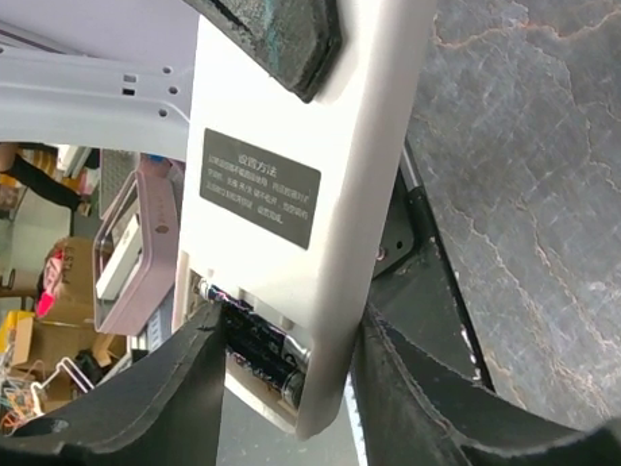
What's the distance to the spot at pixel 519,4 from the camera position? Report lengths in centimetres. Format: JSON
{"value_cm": 41.8}

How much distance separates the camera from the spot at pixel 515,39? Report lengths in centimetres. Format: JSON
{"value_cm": 41.4}

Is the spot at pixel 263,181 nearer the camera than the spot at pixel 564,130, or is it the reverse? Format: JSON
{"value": "spot at pixel 263,181"}

